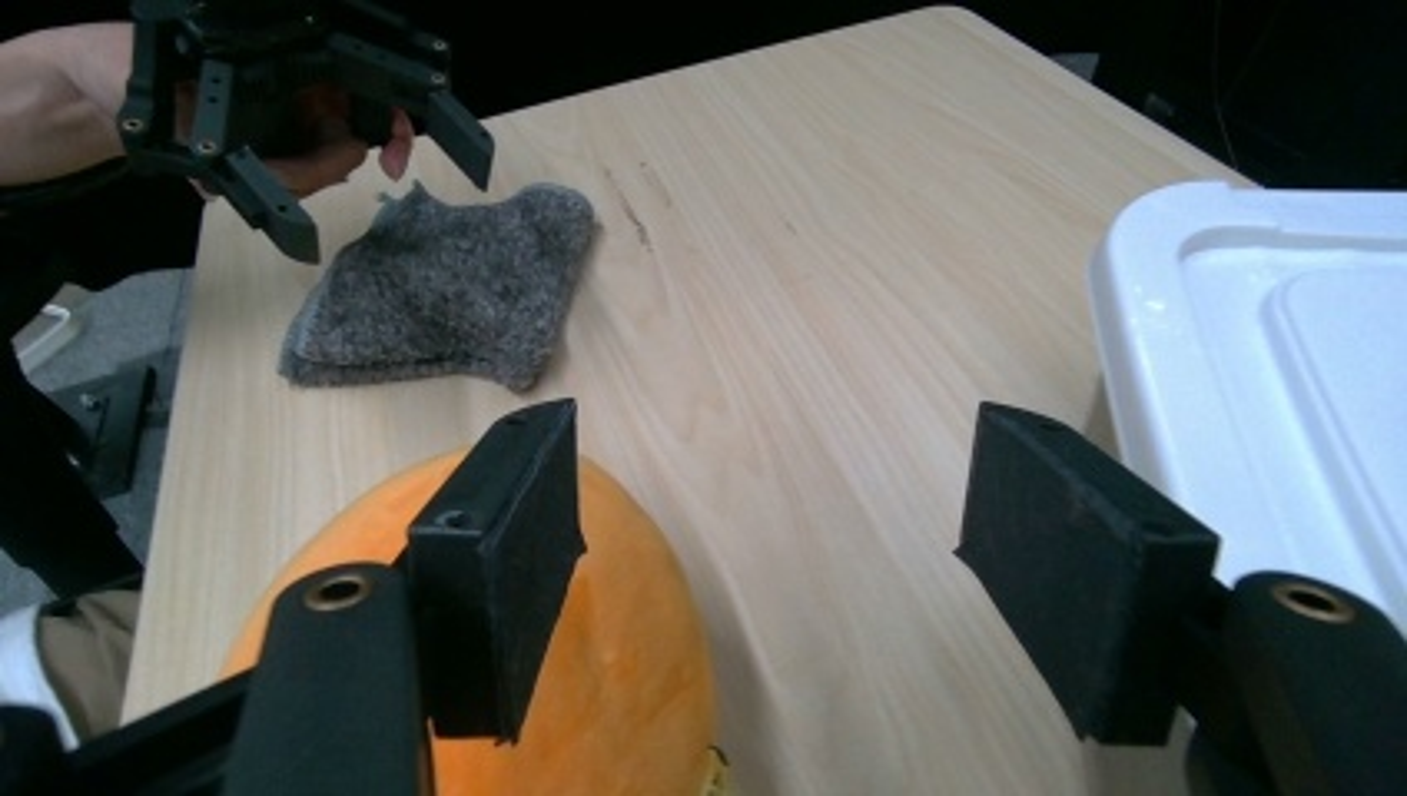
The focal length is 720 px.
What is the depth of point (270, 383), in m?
0.373
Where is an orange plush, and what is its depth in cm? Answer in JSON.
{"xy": [622, 721], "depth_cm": 17.6}
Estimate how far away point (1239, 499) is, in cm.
13.8
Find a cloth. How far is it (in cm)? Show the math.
Position in the image: (443, 293)
Edges: (321, 283), (573, 287)
Size in the image = sqrt((573 - 321)^2 + (287 - 283)^2) = 252 px
Real size: about 12.8 cm
Distance from the camera = focal length * real size / size in the image = 720 * 12.8 / 252 = 36.6 cm
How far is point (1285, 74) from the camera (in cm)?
131.3
